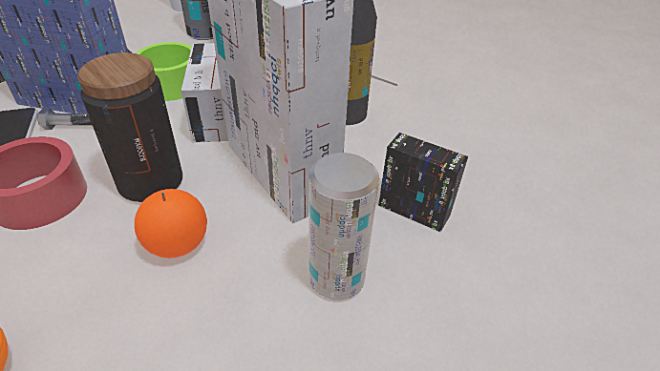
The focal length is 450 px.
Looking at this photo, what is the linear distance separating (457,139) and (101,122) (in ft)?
1.390

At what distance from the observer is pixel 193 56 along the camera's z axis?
0.587 metres

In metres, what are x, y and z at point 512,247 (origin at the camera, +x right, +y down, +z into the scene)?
(0.185, 0.063, 0.465)

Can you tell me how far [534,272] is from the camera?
44.3cm

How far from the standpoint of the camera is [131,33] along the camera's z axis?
0.811m

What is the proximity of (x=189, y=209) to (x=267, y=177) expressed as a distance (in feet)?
0.341

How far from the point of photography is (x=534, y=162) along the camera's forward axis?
0.569m

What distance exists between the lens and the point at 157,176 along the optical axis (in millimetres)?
472

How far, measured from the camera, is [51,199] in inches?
17.82

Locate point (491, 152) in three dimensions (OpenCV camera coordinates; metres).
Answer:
(0.205, -0.042, 0.582)

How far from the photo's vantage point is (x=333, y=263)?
0.371 metres

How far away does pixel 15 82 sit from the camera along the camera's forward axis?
0.601 meters

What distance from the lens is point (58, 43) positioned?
54.2 centimetres

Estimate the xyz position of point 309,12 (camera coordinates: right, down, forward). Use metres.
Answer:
(-0.015, -0.129, 0.338)
